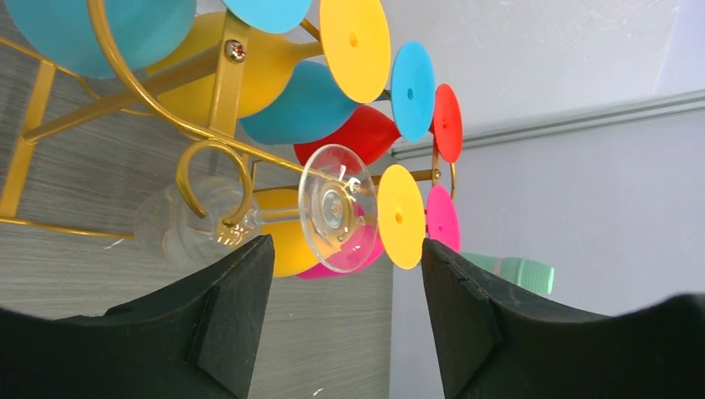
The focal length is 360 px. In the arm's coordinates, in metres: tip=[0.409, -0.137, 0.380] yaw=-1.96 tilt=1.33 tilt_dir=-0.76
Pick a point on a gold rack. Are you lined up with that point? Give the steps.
Gold rack: pixel (221, 61)
Going straight down, the gripper lands at: (37, 271)
Gap right in the image ~ -0.046 m (as if seen from straight overhead; perspective puts the point's pixel right of the landing spot)
Gap up in the image ~ 0.073 m
Image right, in the arm's axes = (cos(yaw), sin(yaw)) = (cos(-1.96), sin(-1.96)) = (-0.379, -0.925)
Image up, in the arm's axes = (-sin(yaw), cos(yaw)) = (0.925, -0.379)
Move = gap right * image right + gap up * image up = -0.046 * (-0.379, -0.925) + 0.073 * (0.925, -0.379) = (0.085, 0.015) m
Target = tip + move = (0.409, -0.137) + (0.085, 0.015) = (0.494, -0.122) m
Distance to move = sqrt(0.085**2 + 0.015**2) = 0.086 m
Lined up (within 0.02 m)? 0.086 >= 0.02, so no
